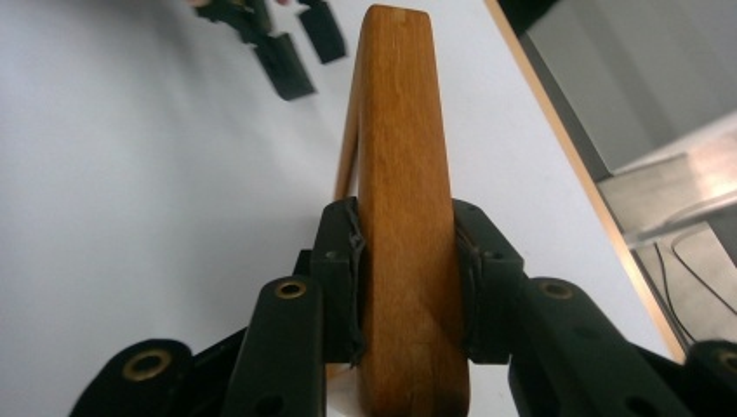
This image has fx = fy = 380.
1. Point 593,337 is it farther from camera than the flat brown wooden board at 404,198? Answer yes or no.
No
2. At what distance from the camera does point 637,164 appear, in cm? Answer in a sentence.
In this image, the depth of point 637,164 is roughly 159.5 cm.
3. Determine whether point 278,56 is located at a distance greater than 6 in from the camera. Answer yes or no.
Yes
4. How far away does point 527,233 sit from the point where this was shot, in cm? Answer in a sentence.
The distance between the lens and point 527,233 is 35.5 cm.
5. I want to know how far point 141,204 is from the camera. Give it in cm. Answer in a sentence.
Looking through the camera, point 141,204 is about 22.1 cm away.
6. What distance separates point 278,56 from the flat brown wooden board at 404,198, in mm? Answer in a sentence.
Measured point to point, point 278,56 and the flat brown wooden board at 404,198 are 173 mm apart.
